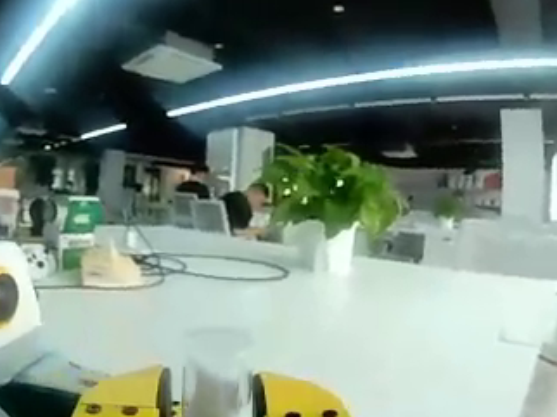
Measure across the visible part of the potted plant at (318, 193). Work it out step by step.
Physical span ≈ 26.6 cm
Endpoints: (277, 155), (356, 228)
Apparent span = √((356 - 277)² + (228 - 155)²) = 108 px
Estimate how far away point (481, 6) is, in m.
2.21
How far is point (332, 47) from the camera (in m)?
3.42
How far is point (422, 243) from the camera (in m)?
2.83
